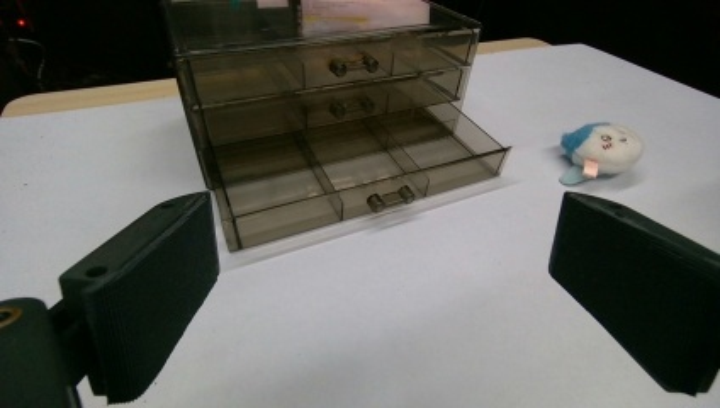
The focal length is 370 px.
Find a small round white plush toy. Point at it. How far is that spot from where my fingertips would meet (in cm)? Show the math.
Where the fingertips would meet: pixel (391, 228), depth ≈ 11.4 cm
Small round white plush toy: pixel (603, 147), depth ≈ 31.1 cm
Forward = object depth - fingertip depth = 31.1 - 11.4 = 19.7 cm
Right of the fingertips ≈ 19.7 cm
Down from the fingertips ≈ -5.6 cm
Total distance = sqrt(forward^2 + right^2 + down^2) = sqrt(19.7^2 + 19.7^2 + (-5.6)^2) = 28.4 cm
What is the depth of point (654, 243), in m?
0.070
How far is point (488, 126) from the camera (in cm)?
38.3
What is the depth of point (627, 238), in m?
0.075
